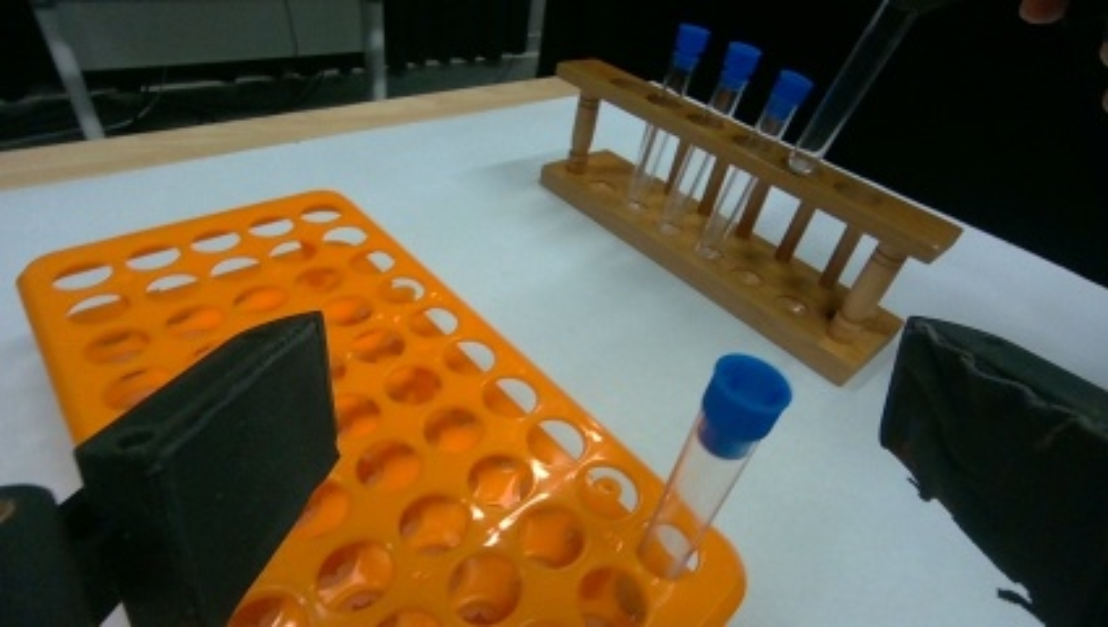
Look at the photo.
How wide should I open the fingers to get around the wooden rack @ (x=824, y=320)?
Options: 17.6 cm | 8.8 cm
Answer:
8.8 cm
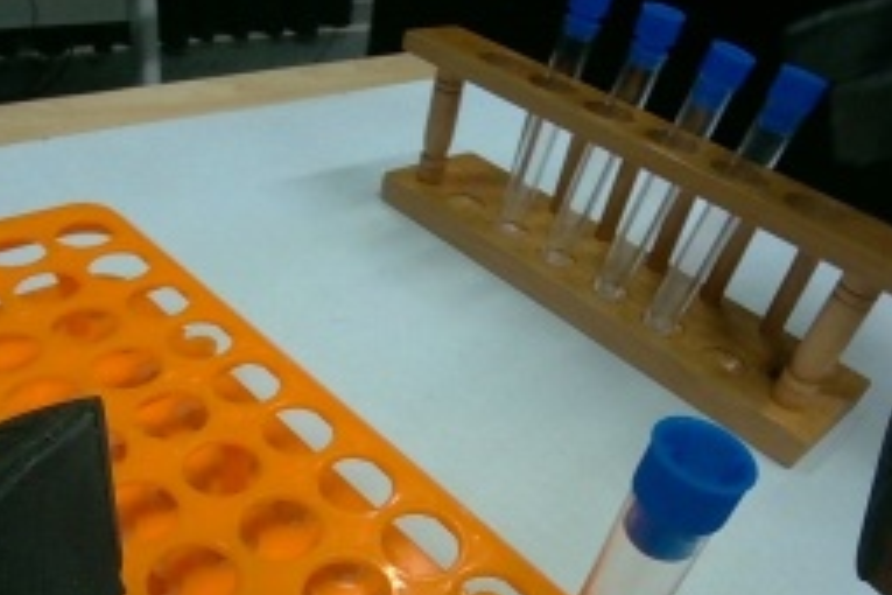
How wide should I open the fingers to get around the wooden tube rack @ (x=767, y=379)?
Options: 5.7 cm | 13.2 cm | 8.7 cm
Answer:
8.7 cm
